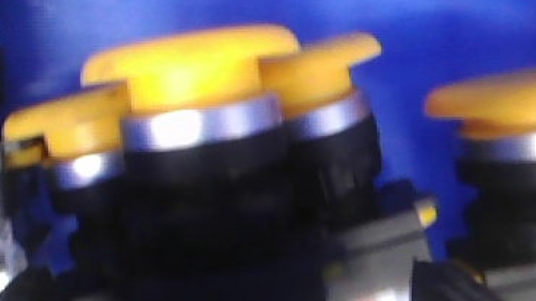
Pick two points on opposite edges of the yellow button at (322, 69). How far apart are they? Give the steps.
Real span ≈ 1.2 cm
Opposite edges: (315, 44), (331, 100)
Span in the image = √((331 − 315)² + (100 − 44)²) = 58 px
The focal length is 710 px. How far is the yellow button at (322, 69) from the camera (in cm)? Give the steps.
Distance = focal length × real span / span in the image = 710 × 1.2 / 58 = 14.7 cm
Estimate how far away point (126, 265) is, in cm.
14.2
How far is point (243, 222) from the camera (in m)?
0.121
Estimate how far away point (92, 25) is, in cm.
17.1
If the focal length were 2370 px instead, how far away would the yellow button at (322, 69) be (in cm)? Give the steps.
Distance = focal length × real span / span in the image = 2370 × 1.2 / 58 = 49.0 cm
